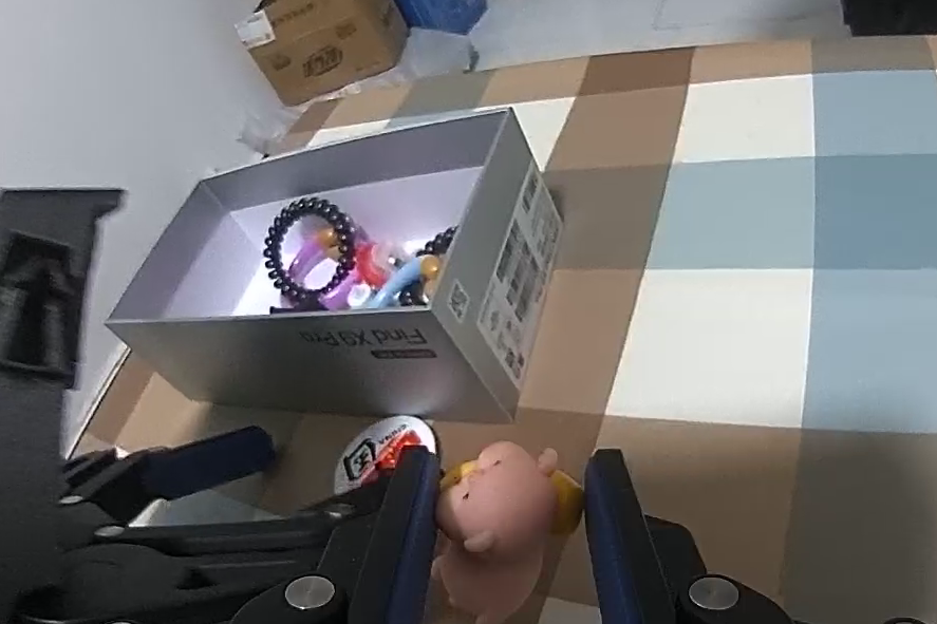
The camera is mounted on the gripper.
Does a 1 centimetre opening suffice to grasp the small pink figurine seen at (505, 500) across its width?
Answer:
No
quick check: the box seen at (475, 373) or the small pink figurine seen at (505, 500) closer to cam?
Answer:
The small pink figurine
